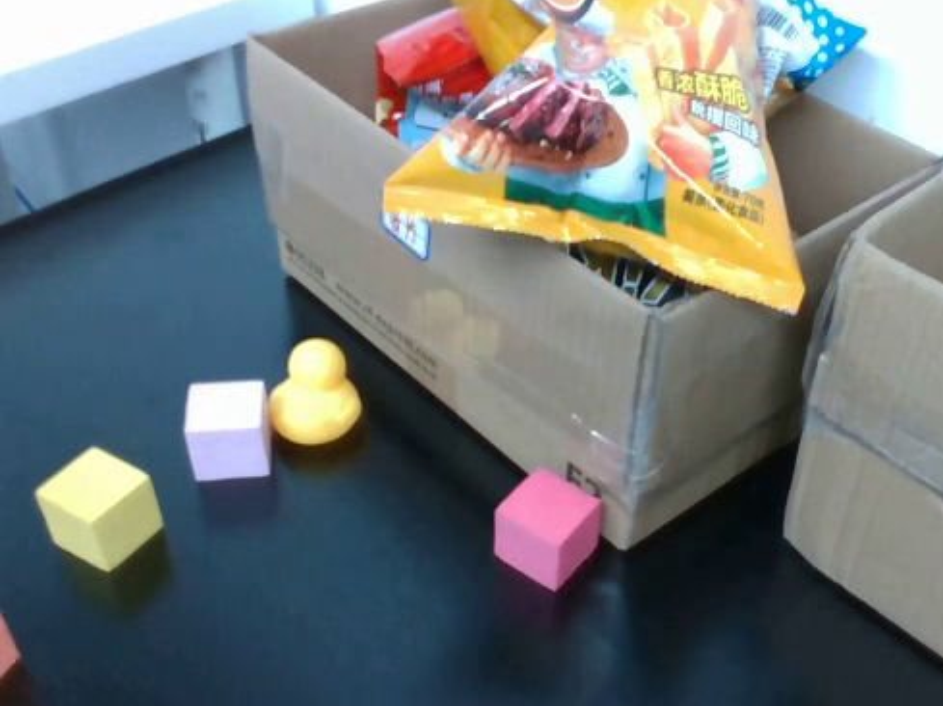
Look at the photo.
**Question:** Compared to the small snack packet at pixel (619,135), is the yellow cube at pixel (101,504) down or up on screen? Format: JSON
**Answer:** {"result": "down"}

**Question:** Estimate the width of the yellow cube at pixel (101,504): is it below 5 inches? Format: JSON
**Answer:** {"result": true}

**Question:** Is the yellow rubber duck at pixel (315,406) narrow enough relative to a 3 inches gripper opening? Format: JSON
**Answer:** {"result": true}

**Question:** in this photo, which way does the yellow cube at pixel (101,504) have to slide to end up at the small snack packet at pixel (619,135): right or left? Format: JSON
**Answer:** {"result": "right"}

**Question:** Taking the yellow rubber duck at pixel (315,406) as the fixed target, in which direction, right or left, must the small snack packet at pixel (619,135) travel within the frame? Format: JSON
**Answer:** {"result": "left"}

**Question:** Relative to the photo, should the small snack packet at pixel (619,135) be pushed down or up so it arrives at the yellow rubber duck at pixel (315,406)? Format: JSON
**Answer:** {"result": "down"}

